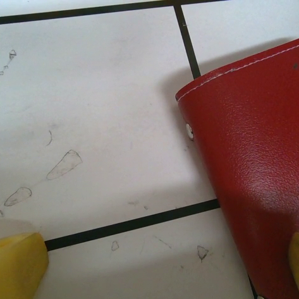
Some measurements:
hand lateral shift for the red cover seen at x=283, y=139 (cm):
right by 5
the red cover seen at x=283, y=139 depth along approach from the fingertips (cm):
2
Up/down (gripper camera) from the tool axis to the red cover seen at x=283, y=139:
up
